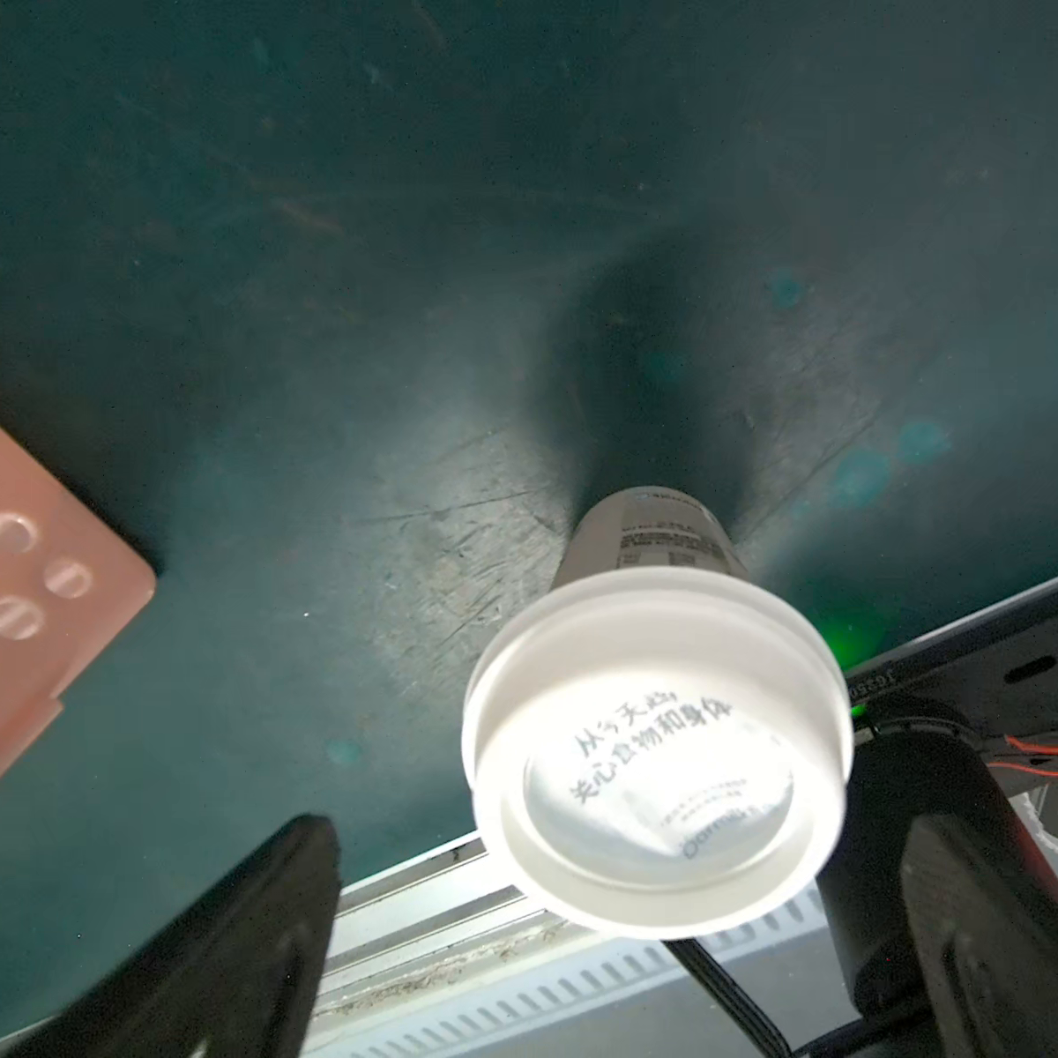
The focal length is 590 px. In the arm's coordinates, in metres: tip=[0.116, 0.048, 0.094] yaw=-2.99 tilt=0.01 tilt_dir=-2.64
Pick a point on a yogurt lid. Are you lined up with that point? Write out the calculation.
Yogurt lid: at (654, 770)
Spot straight below the gripper: (612, 565)
Gap right in the picture ≈ 0.006 m
Gap up in the picture ≈ 0.010 m (measured in the arm's xy plane; from this camera angle, the point appears below the landing spot)
Picture right, in the arm's axes = (cos(yaw), sin(yaw)) = (cos(-2.99), sin(-2.99)) = (-0.989, -0.151)
Picture up, in the arm's axes = (-sin(yaw), cos(yaw)) = (0.151, -0.989)
Move = gap right × picture right + gap up × picture up = 0.006 × (-0.989, -0.151) + 0.010 × (0.151, -0.989) = (-0.004, -0.011) m
New position = tip + move = (0.116, 0.048) + (-0.004, -0.011) = (0.112, 0.037) m
Distance to move = √((-0.004)² + (-0.011)²) = 0.012 m
Lined up (within 0.02 m)? 0.012 < 0.02, so yes
